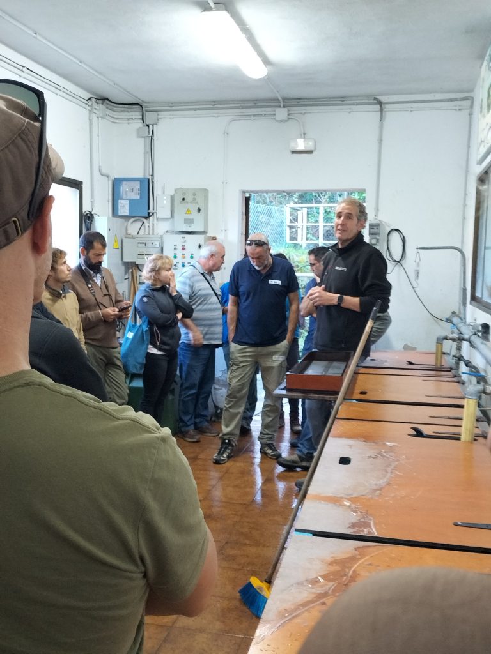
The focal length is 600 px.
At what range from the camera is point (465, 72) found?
5102 millimetres

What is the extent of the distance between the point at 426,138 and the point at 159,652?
515 cm

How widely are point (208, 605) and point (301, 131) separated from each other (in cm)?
483

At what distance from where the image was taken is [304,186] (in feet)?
20.0

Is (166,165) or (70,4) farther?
(166,165)

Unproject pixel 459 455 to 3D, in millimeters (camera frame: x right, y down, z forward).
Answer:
(699, 418, 1945)

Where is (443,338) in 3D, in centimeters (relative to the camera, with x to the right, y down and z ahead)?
(114, 6, 343)

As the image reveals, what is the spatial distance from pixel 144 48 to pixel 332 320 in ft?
9.08

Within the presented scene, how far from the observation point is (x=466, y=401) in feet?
6.80

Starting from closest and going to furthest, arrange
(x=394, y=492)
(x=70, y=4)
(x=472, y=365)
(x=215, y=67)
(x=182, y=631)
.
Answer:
(x=394, y=492), (x=182, y=631), (x=472, y=365), (x=70, y=4), (x=215, y=67)

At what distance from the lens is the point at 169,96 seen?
6031 millimetres

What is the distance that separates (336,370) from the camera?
3.04 m

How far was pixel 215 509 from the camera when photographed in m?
3.38

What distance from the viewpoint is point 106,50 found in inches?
187

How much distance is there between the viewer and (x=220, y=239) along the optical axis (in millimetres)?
6348

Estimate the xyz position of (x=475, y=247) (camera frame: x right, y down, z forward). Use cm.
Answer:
(186, -65, 484)

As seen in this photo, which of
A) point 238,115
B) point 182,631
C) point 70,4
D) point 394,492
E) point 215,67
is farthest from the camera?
point 238,115

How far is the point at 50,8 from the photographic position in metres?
3.95

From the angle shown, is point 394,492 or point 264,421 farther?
point 264,421

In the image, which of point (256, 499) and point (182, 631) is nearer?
point (182, 631)

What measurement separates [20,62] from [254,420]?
3.64 m

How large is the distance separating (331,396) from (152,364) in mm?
1948

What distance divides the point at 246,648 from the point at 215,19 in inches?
147
